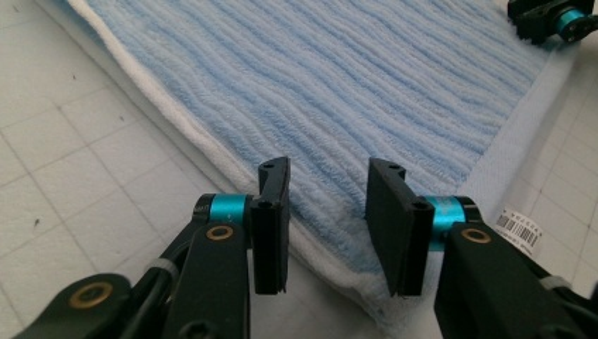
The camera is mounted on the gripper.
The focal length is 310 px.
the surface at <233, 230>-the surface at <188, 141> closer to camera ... The surface at <233, 230>.
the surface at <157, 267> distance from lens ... 6.3 cm.
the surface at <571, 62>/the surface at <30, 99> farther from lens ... The surface at <571, 62>.
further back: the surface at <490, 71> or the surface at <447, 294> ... The surface at <490, 71>.
